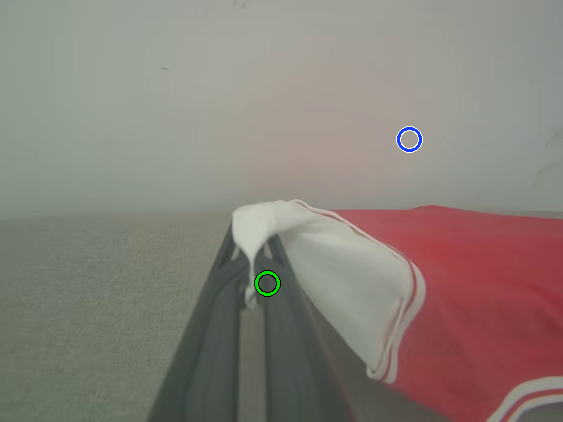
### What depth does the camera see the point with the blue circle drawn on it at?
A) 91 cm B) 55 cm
B

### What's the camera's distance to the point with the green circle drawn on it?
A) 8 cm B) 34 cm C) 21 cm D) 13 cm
A

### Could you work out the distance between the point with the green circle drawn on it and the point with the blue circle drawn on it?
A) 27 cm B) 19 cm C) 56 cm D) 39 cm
C

